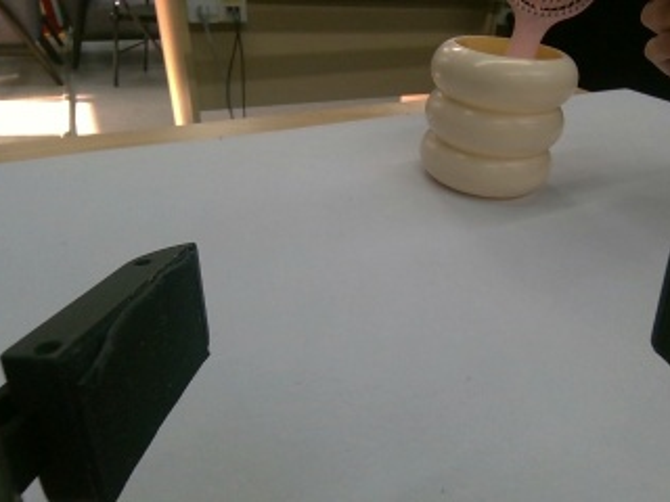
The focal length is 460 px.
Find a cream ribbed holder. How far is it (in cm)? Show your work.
Pixel: (493, 111)
Opposite edges: (480, 195), (507, 58)
Span in the image = sqrt((507 - 480)**2 + (195 - 58)**2) = 140 px
Real span ~ 9.3 cm
Distance = focal length * real span / span in the image = 460 * 9.3 / 140 = 30.6 cm
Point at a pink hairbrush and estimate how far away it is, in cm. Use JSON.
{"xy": [530, 32], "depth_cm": 31.4}
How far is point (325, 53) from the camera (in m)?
1.549
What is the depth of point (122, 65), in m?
3.058
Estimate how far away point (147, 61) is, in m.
3.041
